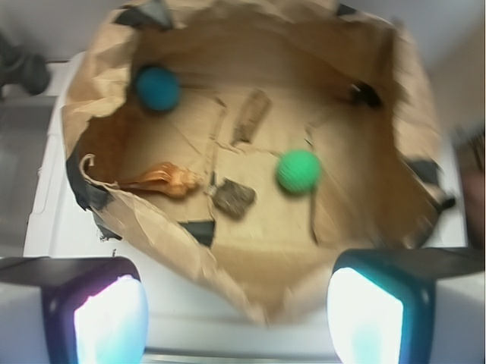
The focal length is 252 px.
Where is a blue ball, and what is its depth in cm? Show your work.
Location: (158, 89)
Endpoints: (134, 88), (179, 88)
Apparent size = 179 - 134 = 45 px
Physical size ≈ 4.3 cm
Distance from the camera = focal length * physical size / apparent size = 252 * 4.3 / 45 = 24.1 cm
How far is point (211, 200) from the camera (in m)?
0.24
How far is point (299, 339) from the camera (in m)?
0.22
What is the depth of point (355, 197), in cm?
24.1
